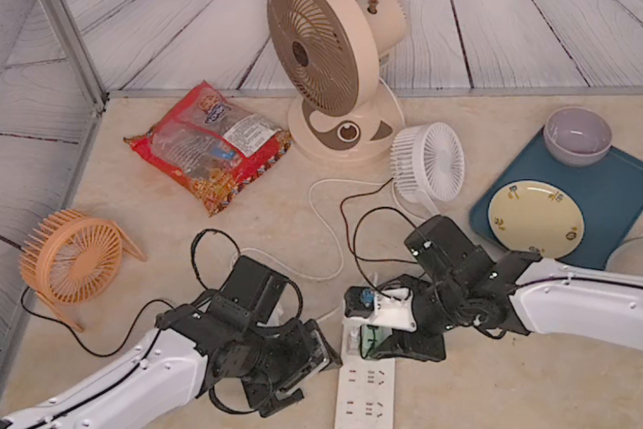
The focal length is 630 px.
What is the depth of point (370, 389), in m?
0.846
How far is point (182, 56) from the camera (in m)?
1.205
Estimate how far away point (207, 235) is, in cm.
71.8
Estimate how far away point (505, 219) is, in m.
1.033
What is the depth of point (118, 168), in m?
1.124
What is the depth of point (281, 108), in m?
1.207
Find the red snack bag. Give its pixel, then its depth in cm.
(213, 144), 107.7 cm
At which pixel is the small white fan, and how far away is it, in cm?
(428, 162), 98.5 cm
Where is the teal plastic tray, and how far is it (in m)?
(614, 191), 1.076 m
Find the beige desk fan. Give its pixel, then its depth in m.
(329, 45), 0.933 m
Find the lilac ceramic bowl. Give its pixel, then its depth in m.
(573, 136), 1.118 m
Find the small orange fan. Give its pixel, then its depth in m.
(65, 256), 0.882 m
